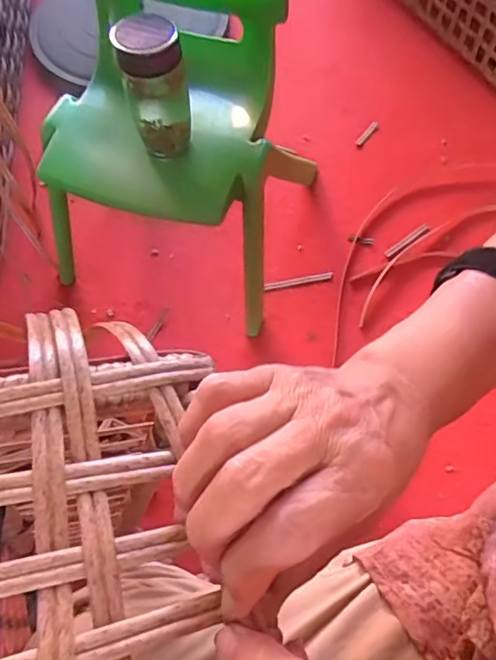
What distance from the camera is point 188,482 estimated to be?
20.9 centimetres

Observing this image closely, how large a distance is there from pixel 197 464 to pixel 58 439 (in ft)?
0.203

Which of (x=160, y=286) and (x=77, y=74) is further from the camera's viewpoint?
(x=77, y=74)

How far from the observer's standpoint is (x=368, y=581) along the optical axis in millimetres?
337

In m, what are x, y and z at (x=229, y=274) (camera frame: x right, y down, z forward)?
(-0.035, -0.103, 1.024)

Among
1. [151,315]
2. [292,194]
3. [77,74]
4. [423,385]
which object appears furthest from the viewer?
[77,74]

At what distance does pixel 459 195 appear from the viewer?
1.088m

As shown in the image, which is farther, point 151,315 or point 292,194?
point 292,194

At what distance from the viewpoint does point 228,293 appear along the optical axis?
3.320 feet

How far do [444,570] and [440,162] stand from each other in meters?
1.012

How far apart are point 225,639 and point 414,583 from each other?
6.72 inches

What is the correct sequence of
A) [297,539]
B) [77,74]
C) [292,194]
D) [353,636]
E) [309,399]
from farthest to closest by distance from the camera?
1. [77,74]
2. [292,194]
3. [353,636]
4. [309,399]
5. [297,539]

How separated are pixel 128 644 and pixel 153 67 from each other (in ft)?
2.023

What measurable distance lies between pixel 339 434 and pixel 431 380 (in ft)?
0.280

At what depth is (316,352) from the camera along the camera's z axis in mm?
927

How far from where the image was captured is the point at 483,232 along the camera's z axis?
3.431 feet

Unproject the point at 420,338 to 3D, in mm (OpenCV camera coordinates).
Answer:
(92, 5, 290)

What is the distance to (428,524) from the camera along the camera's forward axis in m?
0.387

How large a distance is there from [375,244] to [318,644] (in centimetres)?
82.5

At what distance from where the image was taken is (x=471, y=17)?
1.272 m

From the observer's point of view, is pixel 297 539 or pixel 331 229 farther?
pixel 331 229

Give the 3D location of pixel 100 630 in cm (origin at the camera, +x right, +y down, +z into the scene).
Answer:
(-5.5, 11.1, 19.8)

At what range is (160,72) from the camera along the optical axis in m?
0.649
